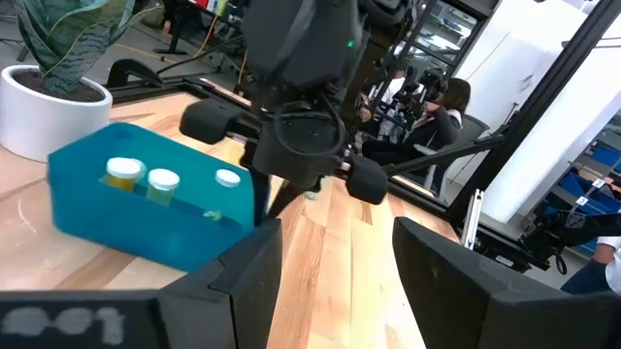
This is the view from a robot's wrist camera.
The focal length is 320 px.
**Would moving the gripper ahead by 0.33m carry its fingertips past the teal basket at (167, 234)?**
yep

**To keep away from the white cap at (227, 177), should the gripper head left or head right?**
right

**What direction should the gripper shift laterally to get closer to the teal basket at (167, 234)?**
left

